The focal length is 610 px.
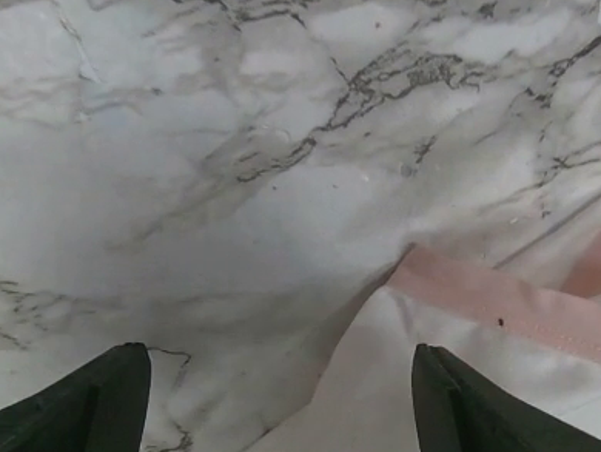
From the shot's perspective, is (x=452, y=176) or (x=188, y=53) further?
(x=452, y=176)

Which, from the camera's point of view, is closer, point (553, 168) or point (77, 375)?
point (77, 375)

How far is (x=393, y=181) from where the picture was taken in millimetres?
160

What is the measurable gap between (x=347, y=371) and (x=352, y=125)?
68 millimetres

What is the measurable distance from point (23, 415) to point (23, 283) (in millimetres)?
60

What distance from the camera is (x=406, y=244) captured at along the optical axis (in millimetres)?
167

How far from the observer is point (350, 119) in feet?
0.499

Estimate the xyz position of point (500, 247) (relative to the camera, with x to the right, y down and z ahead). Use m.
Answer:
(0.058, 0.006, 0.174)

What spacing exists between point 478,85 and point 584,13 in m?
0.032

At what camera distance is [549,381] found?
161 mm

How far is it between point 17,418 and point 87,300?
6.1cm

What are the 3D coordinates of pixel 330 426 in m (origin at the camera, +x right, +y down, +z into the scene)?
(0.009, 0.057, 0.169)

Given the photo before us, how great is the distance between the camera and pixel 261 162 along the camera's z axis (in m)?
0.151

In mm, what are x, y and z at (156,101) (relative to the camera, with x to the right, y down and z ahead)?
(-33, -28, 141)

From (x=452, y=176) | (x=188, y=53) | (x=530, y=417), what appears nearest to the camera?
(x=530, y=417)

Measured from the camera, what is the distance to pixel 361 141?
15.4cm

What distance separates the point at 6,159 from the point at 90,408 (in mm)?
64

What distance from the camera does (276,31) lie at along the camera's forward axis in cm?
14.1

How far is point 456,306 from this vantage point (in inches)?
6.44

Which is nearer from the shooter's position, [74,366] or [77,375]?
[77,375]

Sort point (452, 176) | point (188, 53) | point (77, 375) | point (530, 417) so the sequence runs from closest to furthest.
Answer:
1. point (530, 417)
2. point (77, 375)
3. point (188, 53)
4. point (452, 176)

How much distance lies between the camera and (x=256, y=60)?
0.143m
